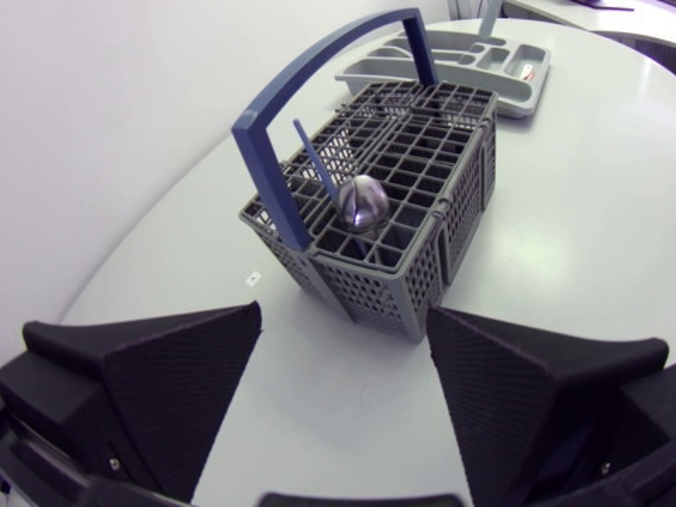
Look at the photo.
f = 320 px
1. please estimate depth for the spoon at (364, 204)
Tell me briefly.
18.3 cm or so.
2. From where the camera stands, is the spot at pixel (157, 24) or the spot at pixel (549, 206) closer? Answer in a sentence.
The spot at pixel (549, 206) is nearer the lens.
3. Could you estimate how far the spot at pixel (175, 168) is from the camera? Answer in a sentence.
The spot at pixel (175, 168) sits about 59.9 cm away.
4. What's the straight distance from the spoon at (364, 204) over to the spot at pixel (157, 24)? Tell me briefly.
Just about 60.4 cm.
